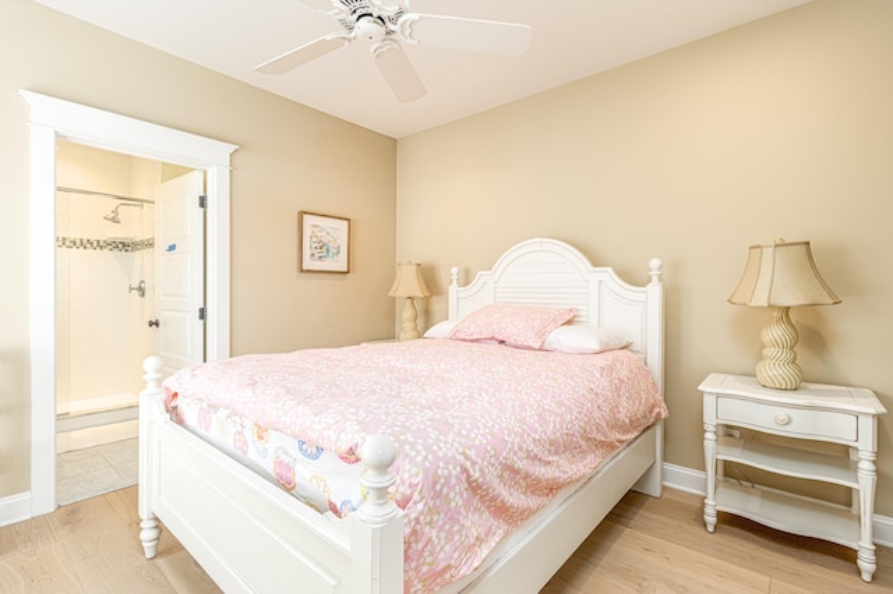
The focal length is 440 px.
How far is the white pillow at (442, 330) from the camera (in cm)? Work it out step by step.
Edge pixels: (422, 337), (457, 321)
True size ≈ 27.8 cm
Size in the image = √((457 - 422)² + (337 - 321)²) = 38 px
Depth = focal length × true size / size in the image = 440 × 27.8 / 38 = 321.9 cm
